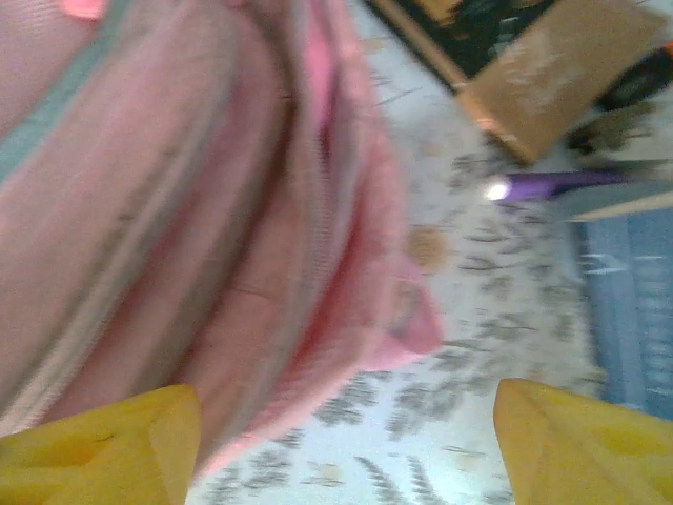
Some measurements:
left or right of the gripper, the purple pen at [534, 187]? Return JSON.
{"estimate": "right"}
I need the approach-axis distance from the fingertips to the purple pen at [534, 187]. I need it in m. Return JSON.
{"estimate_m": 0.171}
